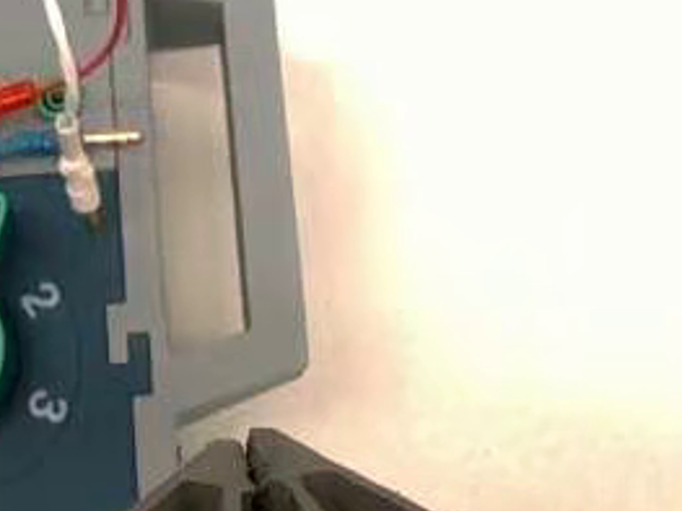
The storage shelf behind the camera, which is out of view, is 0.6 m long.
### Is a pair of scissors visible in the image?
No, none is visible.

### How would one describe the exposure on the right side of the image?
Very bright and overexposed

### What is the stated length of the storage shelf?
0.6 m

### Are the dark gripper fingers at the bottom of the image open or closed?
The gripper fingers are closed, with their tips together.

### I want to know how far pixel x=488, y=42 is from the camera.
Close to 41 centimeters.

